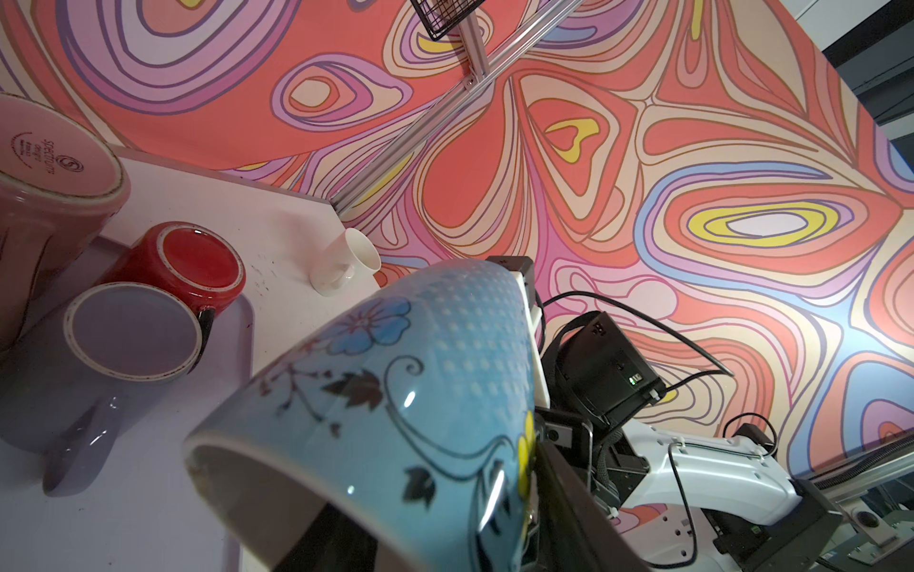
Considering only the vertical axis of the image, is the red mug located at x=182, y=259 down or up from the grey-purple mug located at x=90, y=368?

Up

Tell me: right or left, which way does the red mug located at x=182, y=259 have to move to be centred across the width of the photo?

Right

Does a 160mm forward stroke of the gripper leave the fingertips short of the grey-purple mug located at x=90, y=368?

No

Judging by the photo, are the gripper fingertips left of the grey-purple mug located at x=90, y=368 or right of it?

Right

